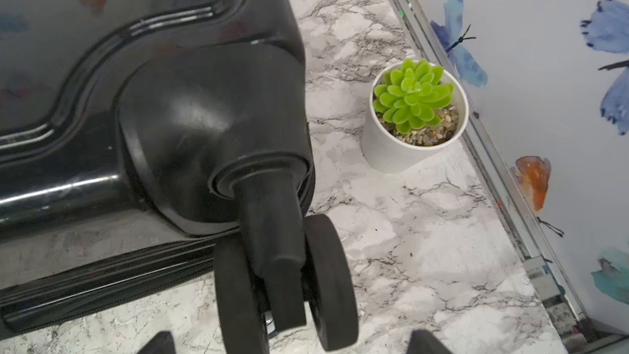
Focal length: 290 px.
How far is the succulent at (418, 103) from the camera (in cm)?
24.2
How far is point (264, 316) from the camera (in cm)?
12.5
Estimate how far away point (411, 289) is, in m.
0.30
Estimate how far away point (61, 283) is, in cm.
15.5
